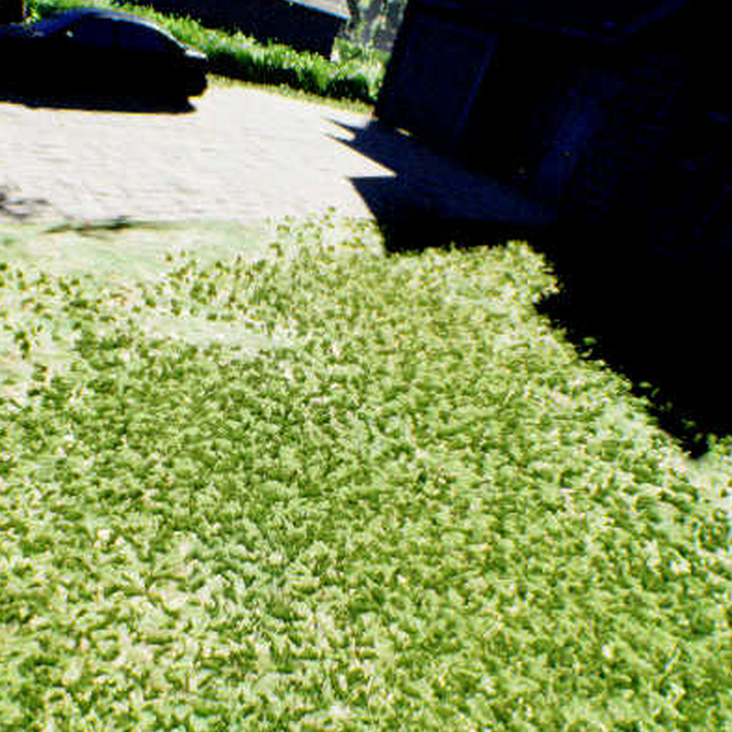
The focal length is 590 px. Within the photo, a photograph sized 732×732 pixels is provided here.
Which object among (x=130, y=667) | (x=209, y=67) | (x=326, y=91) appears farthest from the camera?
(x=326, y=91)

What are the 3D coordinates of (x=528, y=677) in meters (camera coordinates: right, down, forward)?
(0.97, 1.90, 3.63)

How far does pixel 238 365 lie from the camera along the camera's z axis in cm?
548

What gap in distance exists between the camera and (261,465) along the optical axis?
4.50 m

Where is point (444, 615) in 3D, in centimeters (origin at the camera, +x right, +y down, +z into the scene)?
(50, 165, 388)

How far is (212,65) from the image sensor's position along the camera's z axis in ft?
84.7

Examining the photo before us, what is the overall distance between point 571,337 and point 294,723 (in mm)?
6268

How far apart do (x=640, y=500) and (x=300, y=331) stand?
3.52m

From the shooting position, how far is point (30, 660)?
279 centimetres

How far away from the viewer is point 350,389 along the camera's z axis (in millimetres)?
5620

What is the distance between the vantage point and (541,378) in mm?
6949

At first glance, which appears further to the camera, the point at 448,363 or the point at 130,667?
the point at 448,363

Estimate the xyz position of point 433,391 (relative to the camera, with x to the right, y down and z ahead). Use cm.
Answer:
(64, 28, 613)

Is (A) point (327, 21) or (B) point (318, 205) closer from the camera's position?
(B) point (318, 205)

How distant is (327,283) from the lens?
310 inches

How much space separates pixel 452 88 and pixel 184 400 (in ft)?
53.6

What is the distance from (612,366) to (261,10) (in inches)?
1087

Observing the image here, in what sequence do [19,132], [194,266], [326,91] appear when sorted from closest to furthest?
1. [194,266]
2. [19,132]
3. [326,91]

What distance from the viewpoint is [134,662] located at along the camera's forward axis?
3.02 meters

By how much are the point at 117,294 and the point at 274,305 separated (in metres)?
1.73

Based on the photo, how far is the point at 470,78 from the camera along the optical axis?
18.0 m

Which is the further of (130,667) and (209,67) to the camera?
(209,67)

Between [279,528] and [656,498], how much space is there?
344cm
